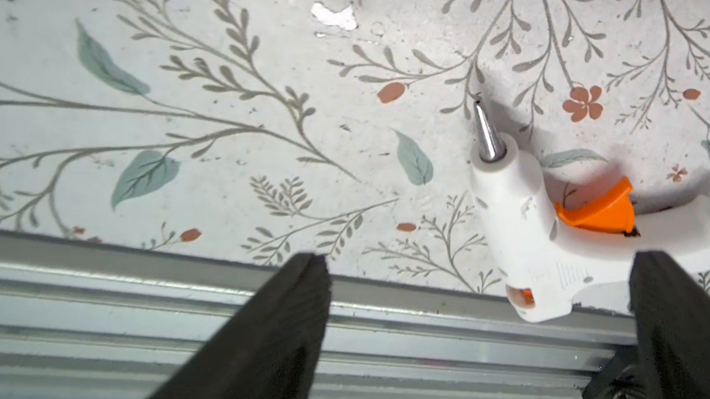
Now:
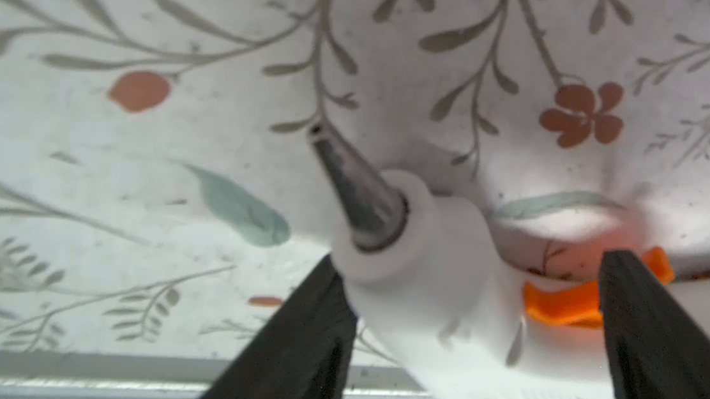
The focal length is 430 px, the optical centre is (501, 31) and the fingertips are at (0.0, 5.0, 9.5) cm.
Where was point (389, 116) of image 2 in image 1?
[494, 104]
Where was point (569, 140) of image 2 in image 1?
[577, 117]
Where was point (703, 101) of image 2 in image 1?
[640, 95]
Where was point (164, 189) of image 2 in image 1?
[381, 146]
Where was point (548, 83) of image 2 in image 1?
[567, 86]
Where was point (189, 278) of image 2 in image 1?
[372, 207]
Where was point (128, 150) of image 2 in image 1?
[374, 123]
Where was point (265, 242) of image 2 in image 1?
[419, 182]
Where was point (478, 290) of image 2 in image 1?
[537, 189]
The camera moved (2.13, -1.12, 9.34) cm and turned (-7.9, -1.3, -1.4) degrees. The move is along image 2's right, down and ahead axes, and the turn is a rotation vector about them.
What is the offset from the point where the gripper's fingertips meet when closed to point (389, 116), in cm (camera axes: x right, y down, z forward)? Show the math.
In image 1: (494, 104)
Lens distortion: small
With the camera's turn undone = (494, 104) rotated by (7.9, 1.3, 1.4) degrees = (503, 44)
Disparity in x = 503 - 389 = 114 px
Pixels from centre = 503 - 501 = 2 px
Depth = (focal length × move right - pixels from centre × move ahead) / disparity = (430 × 2.13 - 2 × 9.34) / 114 = (915.9 - 18.68) / 114 = 897.22 / 114 = 7.9 cm
Right of the camera = (x - centre x) × depth / focal length = (389 - 501) × 7.9 / 430 = -2.1 cm
Down from the camera = (y - centre y) × depth / focal length = (116 - 31) × 7.9 / 430 = 1.6 cm
Offset = (right, down, depth) - fingertips = (-2.1, 1.6, 7.9) - (0.0, 5.0, 9.5) = (-2.1, -3.4, -1.6) cm
Between the fingers? no
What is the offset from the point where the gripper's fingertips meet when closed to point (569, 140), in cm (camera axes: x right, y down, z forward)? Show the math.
In image 1: (577, 117)
Lens distortion: small
With the camera's turn undone = (577, 117) rotated by (7.9, 1.3, 1.4) degrees = (584, 59)
Disparity in y = 59 - 140 = -81 px
Pixels from centre = 59 - 31 = 28 px
Depth = (focal length × move down - pixels from centre × move ahead) / disparity = (430 × (-1.12) - 28 × 9.34) / (-81) = (-481.6 - 261.52) / (-81) = -743.12 / (-81) = 9.2 cm
Right of the camera = (x - centre x) × depth / focal length = (569 - 501) × 9.2 / 430 = 1.5 cm
Down from the camera = (y - centre y) × depth / focal length = (140 - 31) × 9.2 / 430 = 2.3 cm
Offset = (right, down, depth) - fingertips = (1.5, 2.3, 9.2) - (0.0, 5.0, 9.5) = (1.5, -2.7, -0.3) cm
Between the fingers? no
